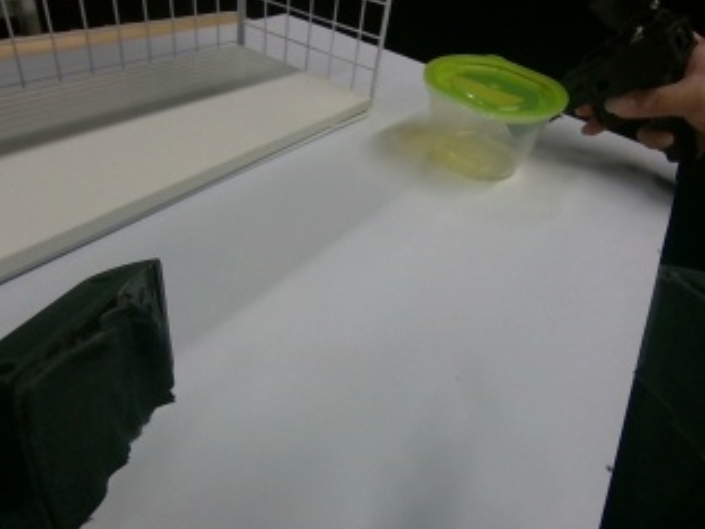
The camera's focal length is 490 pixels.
From the viewpoint of this photo, the spot at pixel (328, 125) is 386 millimeters away.
The estimated depth of the spot at pixel (186, 448) from the camera is 173 millimeters.
From the camera's viewpoint, the closer of the spot at pixel (10, 222) and the spot at pixel (346, 446) is the spot at pixel (346, 446).
The spot at pixel (71, 141) is at a depth of 292 millimeters.
